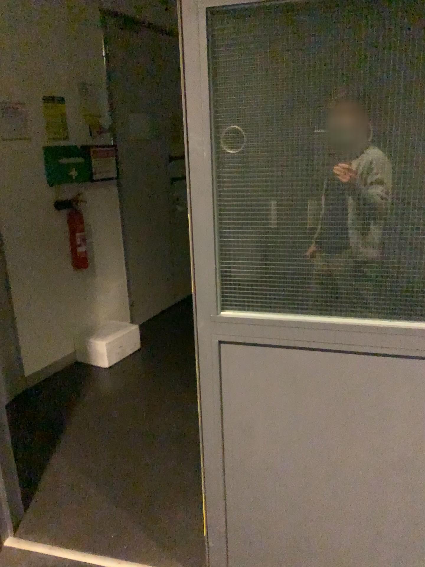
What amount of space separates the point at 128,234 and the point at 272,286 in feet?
9.23

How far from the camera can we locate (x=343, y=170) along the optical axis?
1.21m

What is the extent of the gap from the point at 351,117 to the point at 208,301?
626 mm

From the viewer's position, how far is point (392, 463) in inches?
54.1

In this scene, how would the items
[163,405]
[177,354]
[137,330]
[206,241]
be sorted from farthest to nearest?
1. [137,330]
2. [177,354]
3. [163,405]
4. [206,241]

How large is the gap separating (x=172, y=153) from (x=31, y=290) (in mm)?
2065

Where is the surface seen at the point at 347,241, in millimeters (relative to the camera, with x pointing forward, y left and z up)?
(1253, -360, 95)

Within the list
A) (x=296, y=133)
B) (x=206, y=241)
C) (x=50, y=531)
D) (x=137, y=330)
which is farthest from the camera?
(x=137, y=330)

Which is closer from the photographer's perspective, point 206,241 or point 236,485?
point 206,241

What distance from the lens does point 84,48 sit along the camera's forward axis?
10.9ft

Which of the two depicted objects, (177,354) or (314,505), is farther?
(177,354)

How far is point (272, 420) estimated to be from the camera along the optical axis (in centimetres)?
144

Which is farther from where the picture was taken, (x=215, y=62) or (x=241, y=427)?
(x=241, y=427)

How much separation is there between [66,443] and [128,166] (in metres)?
2.28

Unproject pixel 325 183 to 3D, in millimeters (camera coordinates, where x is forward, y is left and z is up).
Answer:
(1228, -295, 242)

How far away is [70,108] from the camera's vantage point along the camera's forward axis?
10.7ft

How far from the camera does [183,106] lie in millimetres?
1247

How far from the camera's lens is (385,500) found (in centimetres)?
141

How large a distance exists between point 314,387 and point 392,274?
392 millimetres

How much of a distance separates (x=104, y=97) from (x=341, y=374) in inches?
117

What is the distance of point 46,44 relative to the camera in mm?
3027

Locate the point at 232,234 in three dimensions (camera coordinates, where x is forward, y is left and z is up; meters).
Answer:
(1.33, -0.06, 0.12)

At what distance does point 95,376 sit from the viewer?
3281mm
